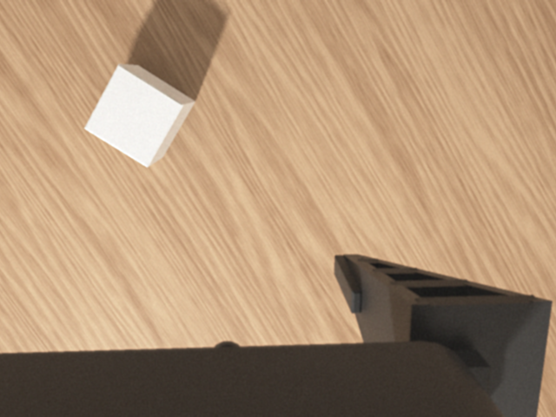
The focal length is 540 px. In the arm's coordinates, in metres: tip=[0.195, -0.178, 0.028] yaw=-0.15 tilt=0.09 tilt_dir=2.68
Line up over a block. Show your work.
Block: pixel (139, 114)
Where the gripper would land: (209, 200)
Error right in the image ≈ -0.019 m
Error up in the image ≈ 0.034 m
Image right, in the arm's axes = (cos(yaw), sin(yaw)) = (cos(-0.15), sin(-0.15)) = (0.989, -0.149)
Image up, in the arm's axes = (-sin(yaw), cos(yaw)) = (0.149, 0.989)
Move = error right × image right + error up × image up = -0.019 × (0.989, -0.149) + 0.034 × (0.149, 0.989) = (-0.014, 0.036) m
Goal = tip + move = (0.195, -0.178) + (-0.014, 0.036) = (0.181, -0.142) m
Distance to move = √((-0.014)² + 0.036²) = 0.039 m
Lined up already (within 0.02 m)? 0.039 ≥ 0.02, so no
